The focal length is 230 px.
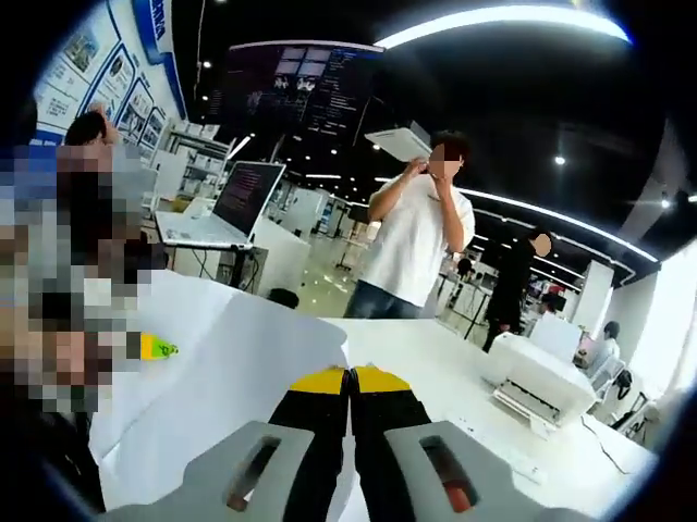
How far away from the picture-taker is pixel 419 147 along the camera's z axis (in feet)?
9.287

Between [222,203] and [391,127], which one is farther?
[391,127]

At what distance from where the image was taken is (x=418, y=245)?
96.7 centimetres

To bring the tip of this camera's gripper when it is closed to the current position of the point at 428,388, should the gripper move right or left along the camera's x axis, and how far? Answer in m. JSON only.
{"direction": "right", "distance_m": 0.177}

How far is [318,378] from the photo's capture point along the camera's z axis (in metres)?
0.095

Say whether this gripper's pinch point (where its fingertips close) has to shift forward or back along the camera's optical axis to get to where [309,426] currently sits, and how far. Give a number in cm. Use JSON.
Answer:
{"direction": "back", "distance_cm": 6.9}

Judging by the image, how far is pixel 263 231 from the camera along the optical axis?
1.948m

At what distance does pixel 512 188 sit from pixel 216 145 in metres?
5.385

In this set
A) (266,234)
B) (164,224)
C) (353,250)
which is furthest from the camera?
(353,250)

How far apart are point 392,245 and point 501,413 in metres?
0.792

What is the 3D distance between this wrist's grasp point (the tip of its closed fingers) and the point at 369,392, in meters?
0.044

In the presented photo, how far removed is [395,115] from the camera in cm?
273.3

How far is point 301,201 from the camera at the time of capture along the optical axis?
3.364m

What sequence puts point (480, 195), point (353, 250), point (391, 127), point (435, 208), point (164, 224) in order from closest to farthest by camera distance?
point (164, 224) < point (435, 208) < point (391, 127) < point (480, 195) < point (353, 250)

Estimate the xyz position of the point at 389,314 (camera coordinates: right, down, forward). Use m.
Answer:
(0.190, 0.240, 1.052)

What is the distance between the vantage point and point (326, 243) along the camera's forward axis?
510.4cm

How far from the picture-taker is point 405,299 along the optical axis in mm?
997

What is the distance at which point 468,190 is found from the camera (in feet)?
12.624

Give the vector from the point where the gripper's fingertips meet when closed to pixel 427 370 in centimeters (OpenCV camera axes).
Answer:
(20.3, 23.5, 42.5)

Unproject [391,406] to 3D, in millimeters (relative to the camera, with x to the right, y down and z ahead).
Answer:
(16, 52, 72)

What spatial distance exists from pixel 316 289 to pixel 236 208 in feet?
9.701

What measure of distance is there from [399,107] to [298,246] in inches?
89.88

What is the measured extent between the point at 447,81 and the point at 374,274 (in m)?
2.220

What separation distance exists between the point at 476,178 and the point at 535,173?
128.0 centimetres

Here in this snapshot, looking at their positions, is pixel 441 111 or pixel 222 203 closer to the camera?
pixel 222 203

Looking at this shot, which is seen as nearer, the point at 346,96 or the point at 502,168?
the point at 346,96

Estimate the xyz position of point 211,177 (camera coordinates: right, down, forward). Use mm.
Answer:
(-2714, -1711, 3727)
